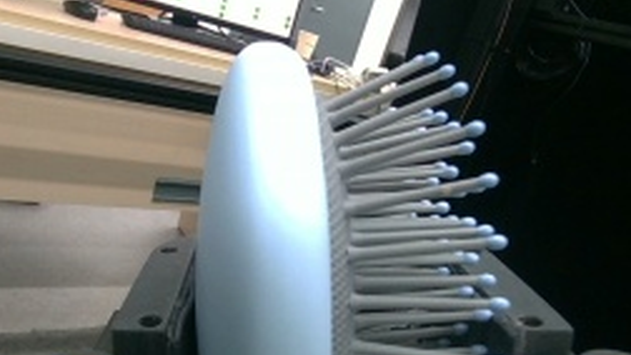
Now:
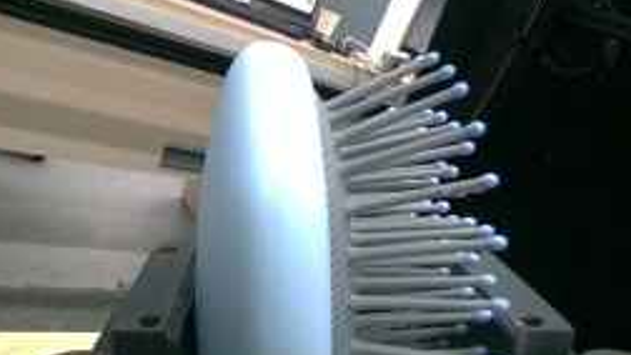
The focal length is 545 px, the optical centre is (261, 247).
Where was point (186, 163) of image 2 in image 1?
[179, 196]
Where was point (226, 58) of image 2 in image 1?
[209, 96]
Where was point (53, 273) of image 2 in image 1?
[56, 315]
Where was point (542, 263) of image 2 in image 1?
[537, 265]
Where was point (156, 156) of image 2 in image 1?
[148, 191]
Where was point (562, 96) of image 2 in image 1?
[540, 99]
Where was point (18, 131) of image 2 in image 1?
[10, 180]
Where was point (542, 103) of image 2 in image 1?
[521, 108]
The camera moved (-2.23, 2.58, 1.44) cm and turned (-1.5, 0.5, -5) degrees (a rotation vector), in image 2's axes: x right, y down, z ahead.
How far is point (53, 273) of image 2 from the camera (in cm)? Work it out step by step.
Match in image 1: (56, 315)
Lens distortion: small
With the camera's turn undone = (56, 315) rotated by (1.5, -0.5, 5) degrees = (47, 282)
Shift in y = 282 − 273 = 9 px, too small to triangulate
Depth ≈ 143.3 cm
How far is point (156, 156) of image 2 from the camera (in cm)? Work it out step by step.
Match in image 1: (148, 191)
Lens distortion: small
With the camera's turn undone = (148, 191) rotated by (1.5, -0.5, 5) degrees = (149, 167)
Shift in y = 167 − 156 = 11 px
Pixels from centre = 167 − 247 = -80 px
Depth = (focal length × move down − pixels from centre × move ahead) ÷ shift = (545 × 2.58 − (-80) × 1.44) ÷ 11 = (1406.1 − (-115.2)) ÷ 11 = 1521.3 ÷ 11 = 138.3 cm
